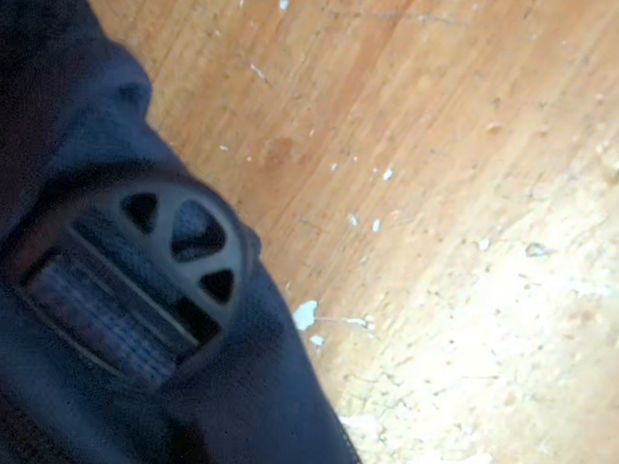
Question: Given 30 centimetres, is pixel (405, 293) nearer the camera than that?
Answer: Yes.

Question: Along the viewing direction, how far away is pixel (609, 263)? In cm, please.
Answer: Around 14.2 centimetres.

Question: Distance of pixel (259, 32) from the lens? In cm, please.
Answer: Around 12.8 centimetres.

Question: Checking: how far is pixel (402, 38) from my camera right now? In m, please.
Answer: Around 0.131 metres.

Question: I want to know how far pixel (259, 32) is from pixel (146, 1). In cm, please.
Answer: Around 2.9 centimetres.

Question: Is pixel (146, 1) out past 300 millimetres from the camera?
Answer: No.

